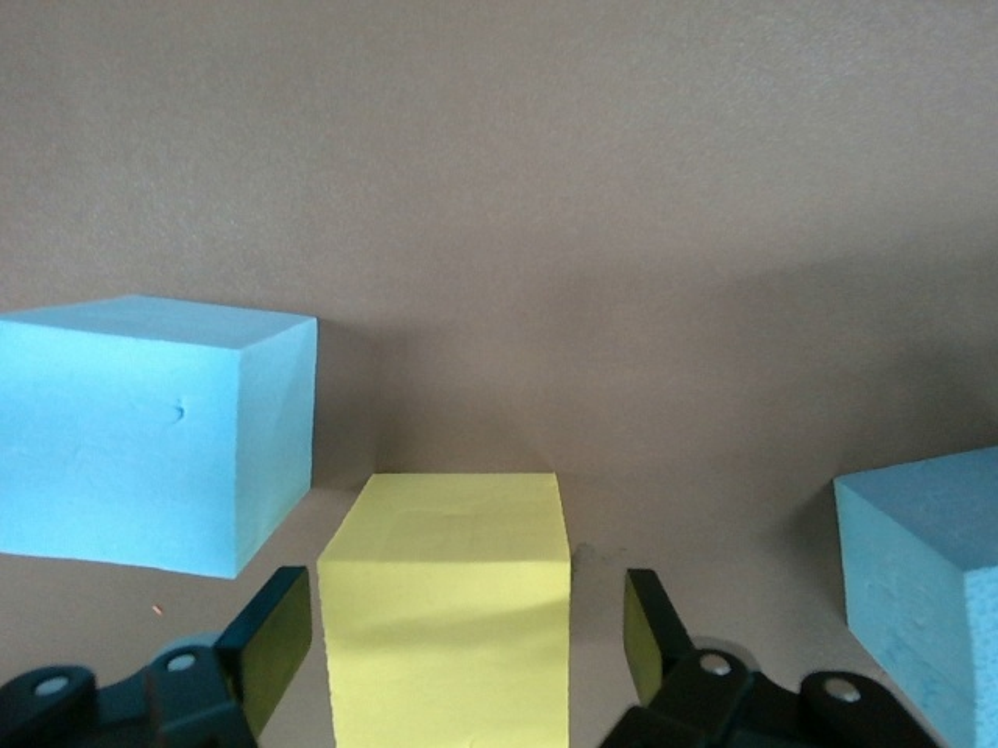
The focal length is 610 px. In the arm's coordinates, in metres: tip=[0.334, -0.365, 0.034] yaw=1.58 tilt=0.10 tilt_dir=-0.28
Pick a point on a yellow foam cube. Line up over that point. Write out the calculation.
Yellow foam cube: pixel (448, 625)
Going straight down, the gripper lands at: (466, 609)
Offset right in the picture ≈ -0.003 m
Offset up in the picture ≈ 0.004 m
Picture right, in the arm's axes = (cos(yaw), sin(yaw)) = (cos(1.58), sin(1.58)) = (-0.009, 1.000)
Picture up, in the arm's axes = (-sin(yaw), cos(yaw)) = (-1.000, -0.009)
Move = offset right · picture right + offset up · picture up = -0.003 · (-0.009, 1.000) + 0.004 · (-1.000, -0.009) = (-0.004, -0.003) m
Target = tip + move = (0.334, -0.365) + (-0.004, -0.003) = (0.330, -0.368) m
Distance to move = √((-0.004)² + (-0.003)²) = 0.005 m
Lined up to begin with (within 0.02 m)? 0.005 < 0.02, so yes
